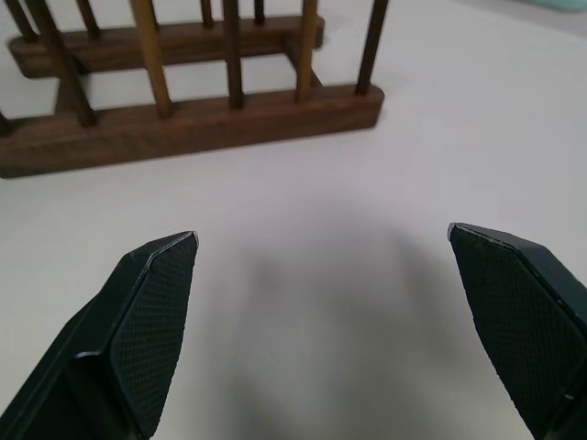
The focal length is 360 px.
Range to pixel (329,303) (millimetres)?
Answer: approximately 140 mm
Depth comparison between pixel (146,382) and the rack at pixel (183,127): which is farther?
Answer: the rack at pixel (183,127)
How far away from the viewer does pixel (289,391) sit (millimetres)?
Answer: approximately 119 mm
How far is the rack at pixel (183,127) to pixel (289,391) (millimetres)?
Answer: approximately 134 mm
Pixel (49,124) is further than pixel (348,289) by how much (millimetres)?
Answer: approximately 34 mm
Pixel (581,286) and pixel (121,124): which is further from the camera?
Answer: pixel (121,124)
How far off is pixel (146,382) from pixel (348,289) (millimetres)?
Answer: approximately 92 mm
